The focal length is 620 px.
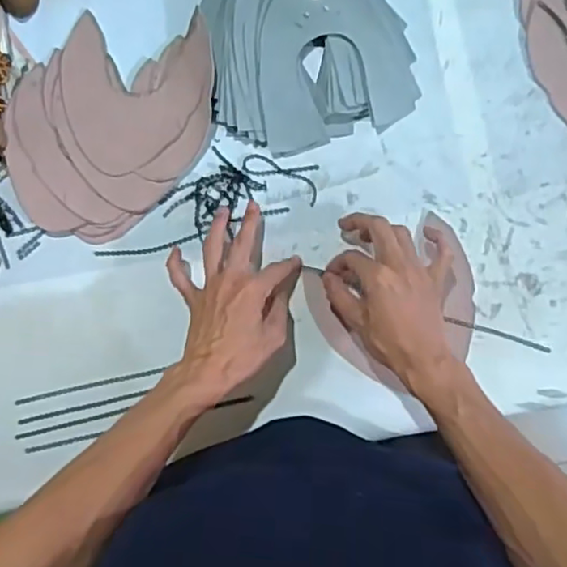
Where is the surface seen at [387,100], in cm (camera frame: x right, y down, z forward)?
(10.6, -19.0, 62.7)

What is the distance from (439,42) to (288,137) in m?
0.19

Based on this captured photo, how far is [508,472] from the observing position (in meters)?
0.44

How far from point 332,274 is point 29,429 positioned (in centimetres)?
35.1

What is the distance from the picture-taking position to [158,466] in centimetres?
45.7

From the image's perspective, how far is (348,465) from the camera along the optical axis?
485 mm

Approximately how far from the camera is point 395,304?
542 millimetres

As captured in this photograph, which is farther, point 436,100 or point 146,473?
point 436,100

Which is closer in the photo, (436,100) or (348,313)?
(348,313)

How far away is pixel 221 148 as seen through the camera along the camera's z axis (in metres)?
0.64

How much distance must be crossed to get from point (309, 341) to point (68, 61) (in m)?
0.40

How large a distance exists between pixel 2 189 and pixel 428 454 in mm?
511

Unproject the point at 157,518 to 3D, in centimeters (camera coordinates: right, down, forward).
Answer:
(-7.4, 13.4, 36.7)

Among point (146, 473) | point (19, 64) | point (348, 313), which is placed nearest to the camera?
point (146, 473)

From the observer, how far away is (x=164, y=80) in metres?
0.64

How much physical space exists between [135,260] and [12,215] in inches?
5.69

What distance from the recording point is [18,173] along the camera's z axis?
621 millimetres

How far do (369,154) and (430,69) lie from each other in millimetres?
111

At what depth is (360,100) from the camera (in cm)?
62.0

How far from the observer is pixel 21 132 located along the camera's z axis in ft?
2.04

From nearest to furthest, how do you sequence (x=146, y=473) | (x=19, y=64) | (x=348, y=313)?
(x=146, y=473) → (x=348, y=313) → (x=19, y=64)

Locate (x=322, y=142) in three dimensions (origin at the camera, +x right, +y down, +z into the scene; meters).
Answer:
(0.040, -0.149, 0.635)
